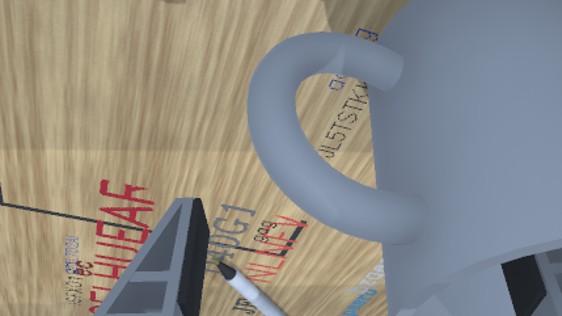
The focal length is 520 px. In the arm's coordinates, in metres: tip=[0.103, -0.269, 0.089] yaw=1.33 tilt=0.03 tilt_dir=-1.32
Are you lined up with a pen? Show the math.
Pen: at (257, 299)
Spot straight below the gripper: (343, 47)
Offset right in the picture ≈ -0.038 m
Offset up in the picture ≈ -0.156 m
Picture right, in the arm's axes = (cos(yaw), sin(yaw)) = (cos(1.33), sin(1.33)) = (0.238, 0.971)
Picture up, in the arm's axes = (-sin(yaw), cos(yaw)) = (-0.971, 0.238)
Move = offset right × picture right + offset up × picture up = -0.038 × (0.238, 0.971) + (-0.156) × (-0.971, 0.238) = (0.142, -0.074) m
New position = tip + move = (0.103, -0.269) + (0.142, -0.074) = (0.245, -0.343) m
Length of the move = √(0.142² + (-0.074)²) = 0.160 m
Lined up (within 0.02 m)? 0.160 ≥ 0.02, so no
